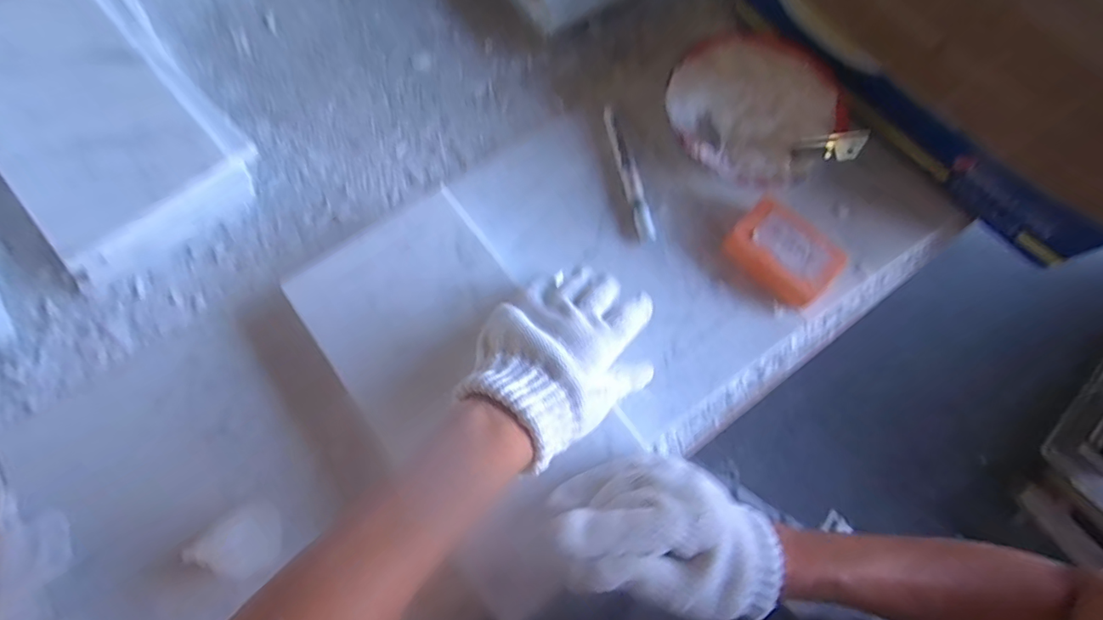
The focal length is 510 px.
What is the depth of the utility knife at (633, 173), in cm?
48.4
